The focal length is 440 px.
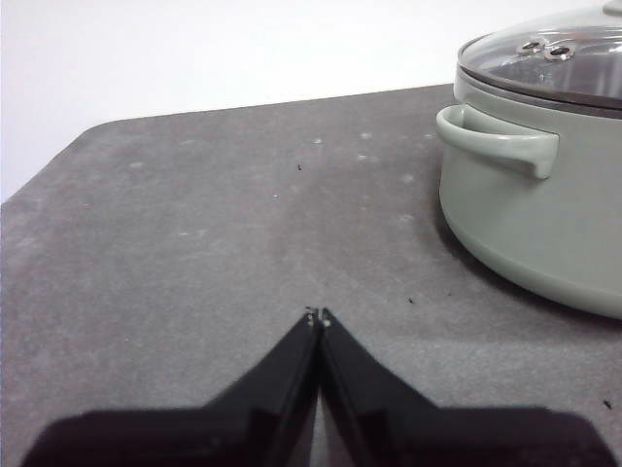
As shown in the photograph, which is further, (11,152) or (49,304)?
(11,152)

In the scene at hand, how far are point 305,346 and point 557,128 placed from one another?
194mm

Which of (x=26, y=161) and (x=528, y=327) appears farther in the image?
(x=26, y=161)

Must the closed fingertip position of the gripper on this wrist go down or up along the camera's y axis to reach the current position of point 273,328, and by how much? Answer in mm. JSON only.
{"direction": "down", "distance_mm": 36}

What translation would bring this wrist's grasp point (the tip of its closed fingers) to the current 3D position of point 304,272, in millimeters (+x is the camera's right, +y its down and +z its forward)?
(-11, 3, 212)

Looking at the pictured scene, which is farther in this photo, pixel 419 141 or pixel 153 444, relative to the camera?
pixel 419 141

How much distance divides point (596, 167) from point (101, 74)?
0.715 metres

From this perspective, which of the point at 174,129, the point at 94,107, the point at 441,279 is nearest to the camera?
the point at 441,279

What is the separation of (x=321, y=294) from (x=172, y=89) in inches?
21.59

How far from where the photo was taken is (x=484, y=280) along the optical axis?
31.8cm

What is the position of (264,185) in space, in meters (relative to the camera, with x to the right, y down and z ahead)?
(-0.059, -0.054, 0.487)

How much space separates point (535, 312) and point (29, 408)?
315 millimetres

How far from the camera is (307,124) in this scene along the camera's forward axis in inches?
25.68

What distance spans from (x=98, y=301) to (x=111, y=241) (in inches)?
3.49

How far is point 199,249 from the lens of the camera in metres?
0.387

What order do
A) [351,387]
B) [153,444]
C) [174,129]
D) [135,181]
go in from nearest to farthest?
[153,444] → [351,387] → [135,181] → [174,129]

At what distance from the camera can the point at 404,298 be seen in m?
0.310

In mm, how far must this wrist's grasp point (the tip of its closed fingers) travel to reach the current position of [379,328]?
163

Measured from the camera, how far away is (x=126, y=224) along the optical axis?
43.7cm

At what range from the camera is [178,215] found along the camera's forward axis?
1.456ft

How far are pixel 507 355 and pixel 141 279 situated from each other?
27.3 centimetres

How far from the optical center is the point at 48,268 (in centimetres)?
38.4

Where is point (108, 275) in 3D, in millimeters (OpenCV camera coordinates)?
(-173, 34, 366)

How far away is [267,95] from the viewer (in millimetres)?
751

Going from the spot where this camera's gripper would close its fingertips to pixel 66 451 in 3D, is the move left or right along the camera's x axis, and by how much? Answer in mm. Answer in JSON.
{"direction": "left", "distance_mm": 29}

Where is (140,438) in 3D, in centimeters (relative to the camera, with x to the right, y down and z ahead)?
(-2.1, 2.4, 5.3)

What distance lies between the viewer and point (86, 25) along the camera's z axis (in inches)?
26.17
